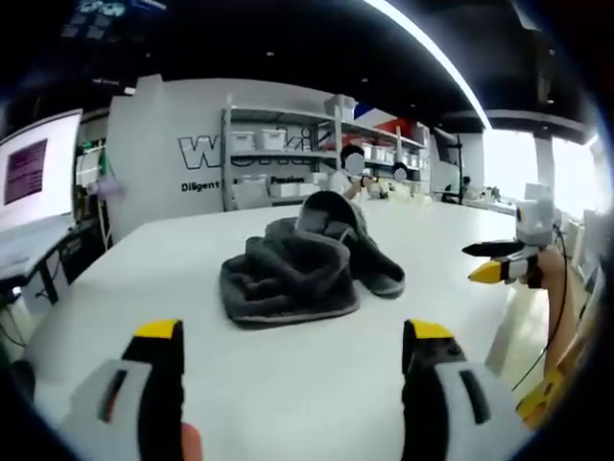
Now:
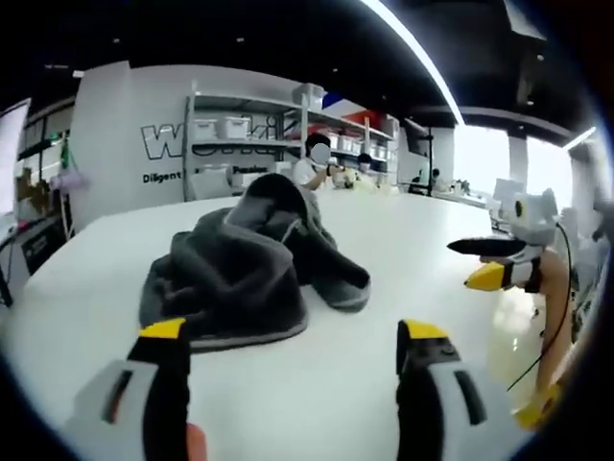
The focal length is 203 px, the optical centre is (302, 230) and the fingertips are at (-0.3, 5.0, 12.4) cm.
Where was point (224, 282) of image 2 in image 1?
[299, 274]
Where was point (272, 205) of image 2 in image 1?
[328, 216]
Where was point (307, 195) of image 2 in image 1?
[355, 208]
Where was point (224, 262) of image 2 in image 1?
[296, 259]
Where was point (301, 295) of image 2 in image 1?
[352, 284]
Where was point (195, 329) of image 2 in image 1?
[277, 308]
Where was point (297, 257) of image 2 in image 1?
[349, 257]
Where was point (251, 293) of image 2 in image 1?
[320, 281]
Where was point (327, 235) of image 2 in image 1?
[372, 240]
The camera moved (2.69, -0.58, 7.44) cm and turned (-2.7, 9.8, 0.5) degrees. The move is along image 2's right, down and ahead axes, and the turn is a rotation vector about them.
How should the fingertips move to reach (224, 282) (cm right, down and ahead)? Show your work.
Same point in image 1: (299, 274)
Lens distortion: too large to triangulate
Depth by eye ≈ 17.4 cm
Right of the camera ≈ -7.2 cm
Down from the camera ≈ 4.9 cm
Offset = (right, down, depth) − fingertips = (-7.2, 4.9, 17.4) − (-0.3, 5.0, 12.4) = (-6.9, -0.1, 5.0) cm
Would the fingertips close on that exact spot? no
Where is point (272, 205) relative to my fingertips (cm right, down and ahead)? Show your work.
Same point in image 1: (328, 216)
Lens distortion: small
Without the rotation = (328, 216) rotated by (2.7, -9.8, -0.5) degrees = (293, 206)
Disparity in x = 293 − 272 = 21 px
Pixels from centre = 293 − 302 = -9 px
Depth = (focal length × move right − pixels from centre × move ahead) ÷ disparity = (203 × 2.69 − (-9) × 7.44) ÷ 21 = (546.07 − (-66.96)) ÷ 21 = 613.03 ÷ 21 = 29.2 cm
Right of the camera = (x − centre x) × depth ÷ focal length = (272 − 302) × 29.2 ÷ 203 = -4.3 cm
Down from the camera = (y − centre y) × depth ÷ focal length = (205 − 230) × 29.2 ÷ 203 = -3.6 cm
Offset = (right, down, depth) − fingertips = (-4.3, -3.6, 29.2) − (-0.3, 5.0, 12.4) = (-4.0, -8.6, 16.8) cm
Would the fingertips close on that exact spot? no
